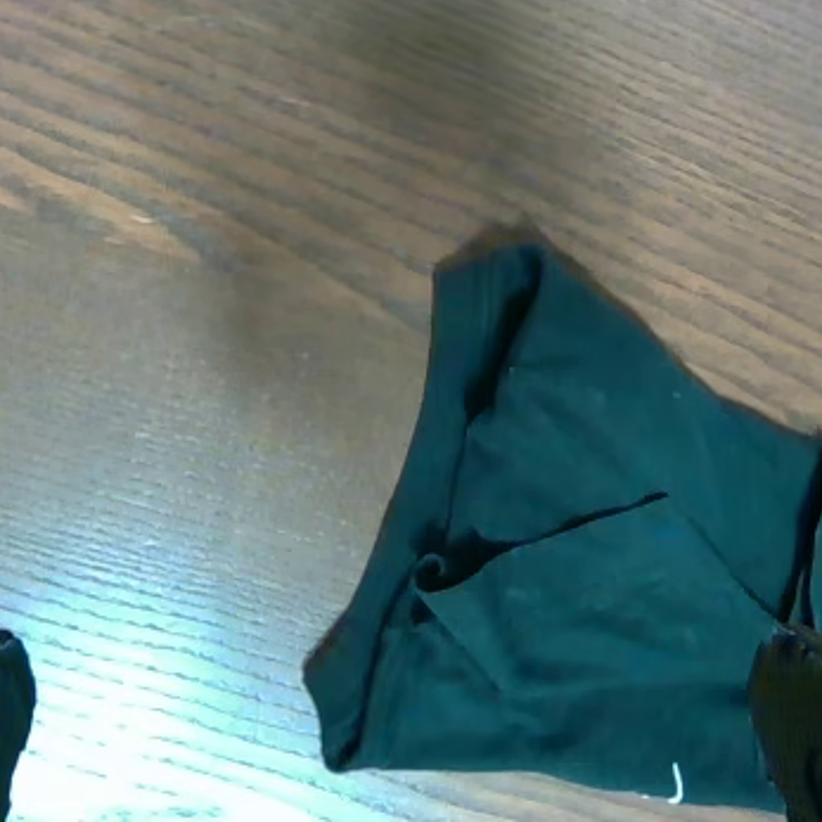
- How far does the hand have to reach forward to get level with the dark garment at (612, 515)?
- 17.7 centimeters.
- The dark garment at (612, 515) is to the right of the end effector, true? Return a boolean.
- True
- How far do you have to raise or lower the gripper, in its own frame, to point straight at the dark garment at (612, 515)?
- 10.0 centimeters down.
